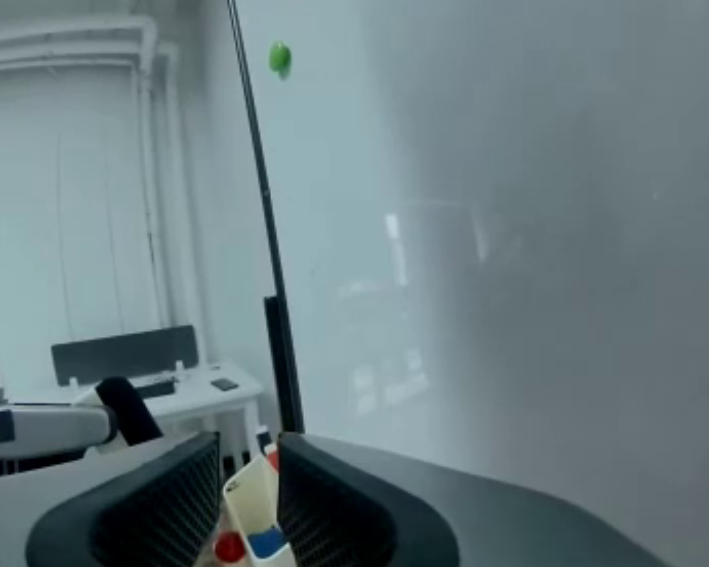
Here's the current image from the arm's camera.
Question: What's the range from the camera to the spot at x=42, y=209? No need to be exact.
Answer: around 1.2 m

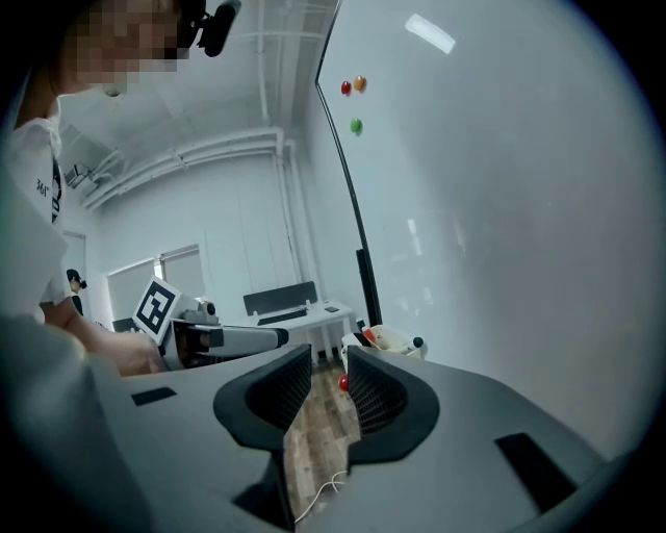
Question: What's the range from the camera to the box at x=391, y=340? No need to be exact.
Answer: around 0.3 m

